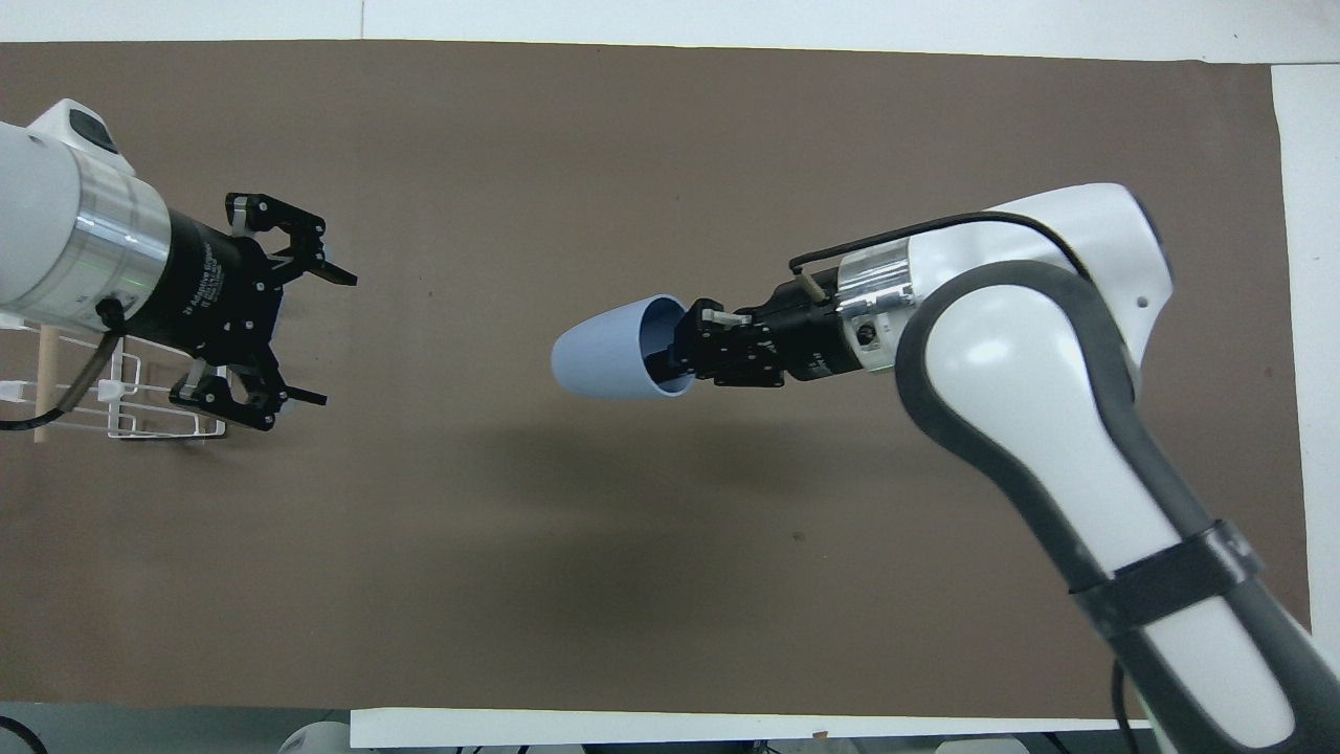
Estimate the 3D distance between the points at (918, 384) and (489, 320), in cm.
62.0
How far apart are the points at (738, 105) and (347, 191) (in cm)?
49.1
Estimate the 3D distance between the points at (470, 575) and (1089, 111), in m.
0.940
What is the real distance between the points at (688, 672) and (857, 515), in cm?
26.8
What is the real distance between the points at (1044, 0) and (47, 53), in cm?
124.5
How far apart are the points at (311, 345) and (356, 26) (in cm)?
40.1
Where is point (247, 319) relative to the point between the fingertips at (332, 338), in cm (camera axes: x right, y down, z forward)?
-0.9, -0.7, -9.3
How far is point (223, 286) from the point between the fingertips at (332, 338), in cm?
13.4
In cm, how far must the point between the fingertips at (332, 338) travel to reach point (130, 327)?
15.9
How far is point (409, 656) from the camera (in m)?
0.818
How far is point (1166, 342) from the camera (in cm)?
85.4
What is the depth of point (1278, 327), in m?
0.853
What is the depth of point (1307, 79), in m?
0.886
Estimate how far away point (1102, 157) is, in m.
0.879
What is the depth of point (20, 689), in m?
0.810
